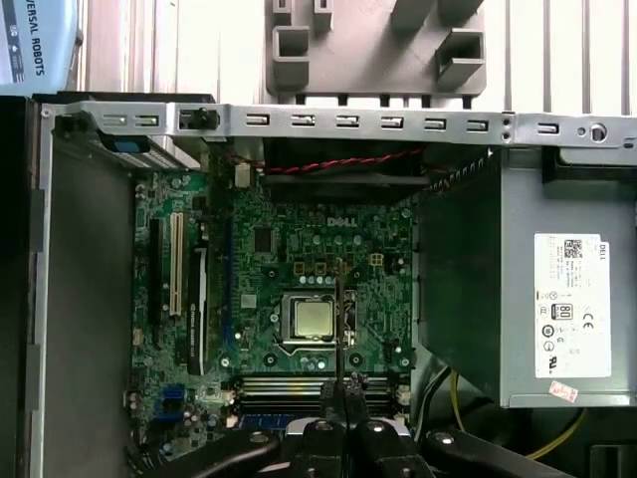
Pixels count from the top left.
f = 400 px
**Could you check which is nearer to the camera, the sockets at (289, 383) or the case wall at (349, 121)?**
I'd say the case wall.

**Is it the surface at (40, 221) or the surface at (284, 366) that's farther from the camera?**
The more distant is the surface at (284, 366).

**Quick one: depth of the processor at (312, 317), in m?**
I'd say 0.342 m.

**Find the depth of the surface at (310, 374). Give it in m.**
About 0.347 m.

